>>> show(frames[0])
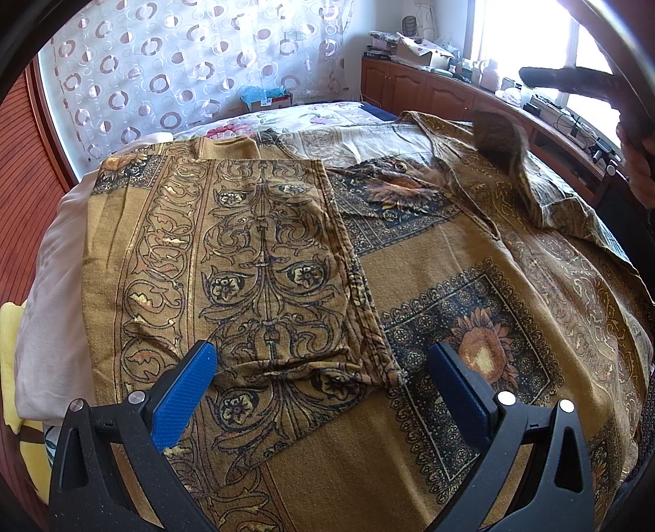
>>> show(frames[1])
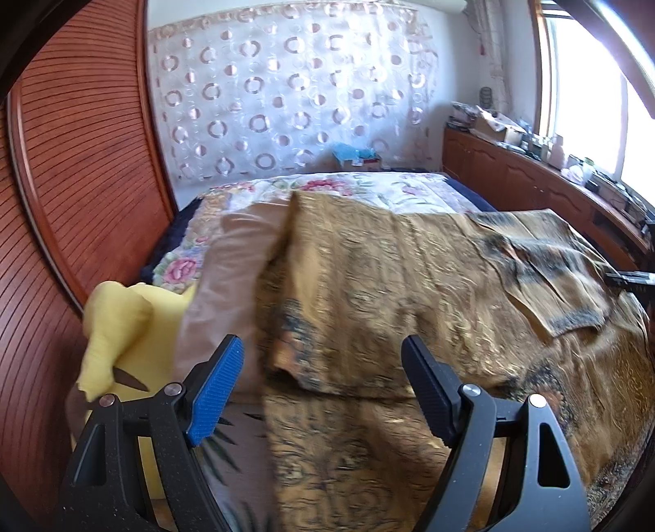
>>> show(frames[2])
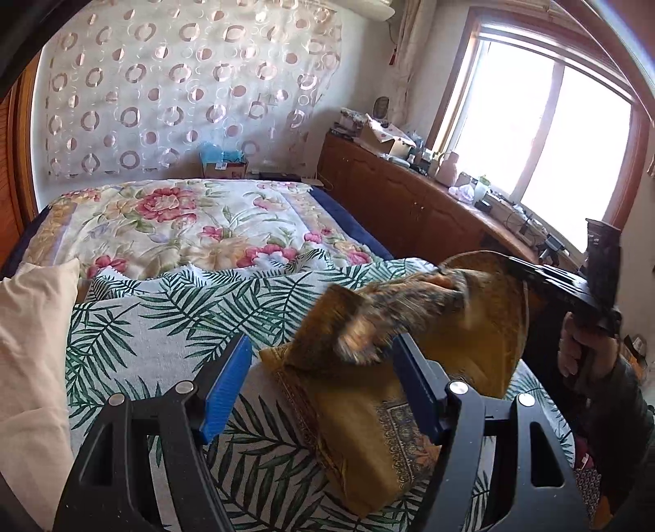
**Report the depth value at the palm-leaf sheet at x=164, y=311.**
0.201 metres

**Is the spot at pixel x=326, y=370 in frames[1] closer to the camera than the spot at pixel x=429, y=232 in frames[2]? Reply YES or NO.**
YES

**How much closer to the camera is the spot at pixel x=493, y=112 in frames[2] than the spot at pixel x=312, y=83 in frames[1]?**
0.274 metres

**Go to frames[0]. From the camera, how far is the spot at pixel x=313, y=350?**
0.109 metres

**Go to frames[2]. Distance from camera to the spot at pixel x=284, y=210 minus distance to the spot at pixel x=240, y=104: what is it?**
-0.381 metres

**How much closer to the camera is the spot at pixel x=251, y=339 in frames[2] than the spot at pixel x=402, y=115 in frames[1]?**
1.384 metres

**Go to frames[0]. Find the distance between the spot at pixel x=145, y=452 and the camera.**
0.041 metres

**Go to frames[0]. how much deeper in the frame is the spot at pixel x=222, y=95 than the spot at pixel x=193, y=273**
1.185 metres

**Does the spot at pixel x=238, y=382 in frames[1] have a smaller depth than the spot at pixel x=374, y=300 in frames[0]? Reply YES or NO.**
NO

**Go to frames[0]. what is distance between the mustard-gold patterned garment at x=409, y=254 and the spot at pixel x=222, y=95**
1.828 metres

